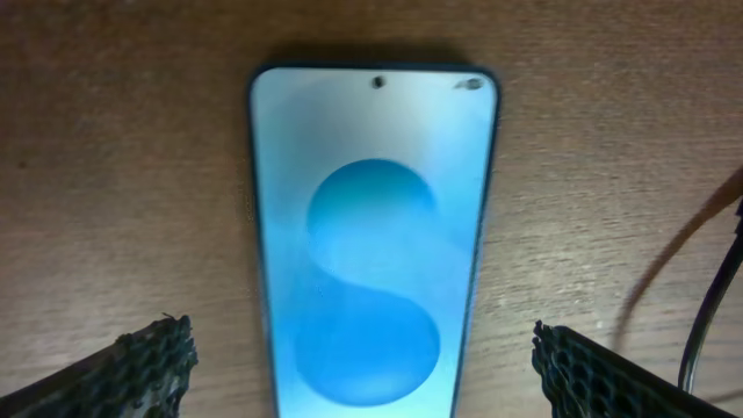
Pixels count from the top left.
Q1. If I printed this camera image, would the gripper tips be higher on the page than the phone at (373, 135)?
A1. no

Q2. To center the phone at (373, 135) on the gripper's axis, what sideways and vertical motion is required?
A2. right 0.1 centimetres and up 4.1 centimetres

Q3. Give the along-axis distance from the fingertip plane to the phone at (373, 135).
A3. 4.6 centimetres

